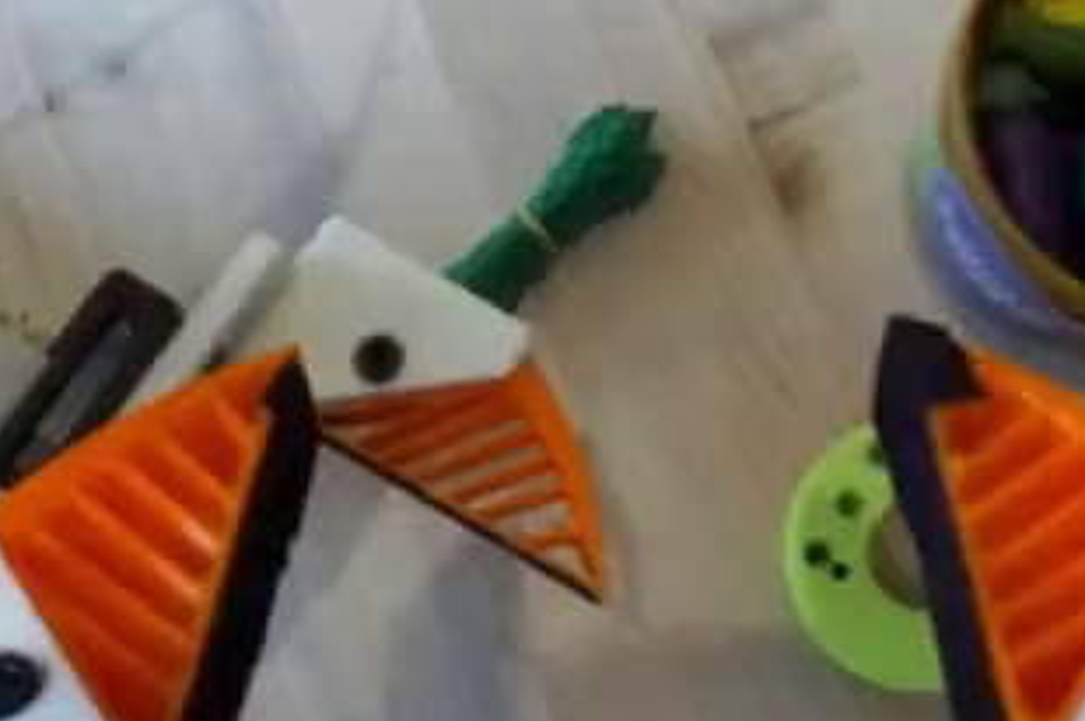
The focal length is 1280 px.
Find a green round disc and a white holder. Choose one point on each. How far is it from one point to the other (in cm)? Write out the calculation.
Green round disc: at (862, 561), depth ≈ 40.3 cm
White holder: at (362, 323), depth ≈ 26.7 cm
Offset in the image plane ≈ 15.4 cm
Depth offset = 40.3 − 26.7 = 13.6 cm
Straight-line distance = √(offset in the image plane² + depth offset²) = √(15.4² + 13.6²) = 20.5 cm
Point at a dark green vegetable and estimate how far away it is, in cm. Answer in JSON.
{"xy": [565, 194], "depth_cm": 42.6}
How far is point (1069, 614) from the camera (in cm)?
13.1
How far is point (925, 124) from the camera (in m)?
0.448
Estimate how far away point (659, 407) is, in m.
0.437
